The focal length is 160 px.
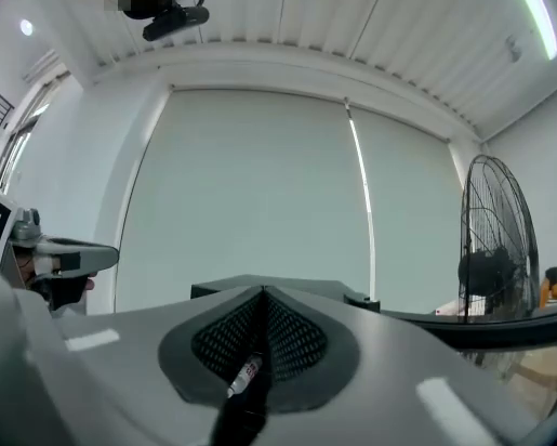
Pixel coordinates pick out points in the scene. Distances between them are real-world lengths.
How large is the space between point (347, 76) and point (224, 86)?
1220 mm

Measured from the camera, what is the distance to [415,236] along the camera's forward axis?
115.7 centimetres

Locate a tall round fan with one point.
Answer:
(495, 244)

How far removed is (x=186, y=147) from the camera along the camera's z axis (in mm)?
1067

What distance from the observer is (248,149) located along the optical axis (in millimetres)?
1121

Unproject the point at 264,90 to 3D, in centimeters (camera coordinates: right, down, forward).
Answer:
(-11.5, -128.1, 129.7)

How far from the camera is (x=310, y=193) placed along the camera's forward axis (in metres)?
1.112

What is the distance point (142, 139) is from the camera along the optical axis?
0.988 meters

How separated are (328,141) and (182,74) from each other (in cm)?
156.7

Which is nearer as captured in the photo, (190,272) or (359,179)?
(190,272)

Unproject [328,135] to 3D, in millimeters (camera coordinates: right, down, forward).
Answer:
(429, -720, 1245)

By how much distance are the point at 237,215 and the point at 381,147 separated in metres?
1.407

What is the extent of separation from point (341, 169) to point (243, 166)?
2.410 feet

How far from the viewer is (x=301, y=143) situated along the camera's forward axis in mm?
1190

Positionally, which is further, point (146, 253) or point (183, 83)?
point (183, 83)

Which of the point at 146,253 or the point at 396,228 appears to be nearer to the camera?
the point at 146,253

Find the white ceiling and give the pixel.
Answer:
(355,1)

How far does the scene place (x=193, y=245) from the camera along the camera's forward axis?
0.944 m

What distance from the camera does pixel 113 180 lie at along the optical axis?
0.792 m
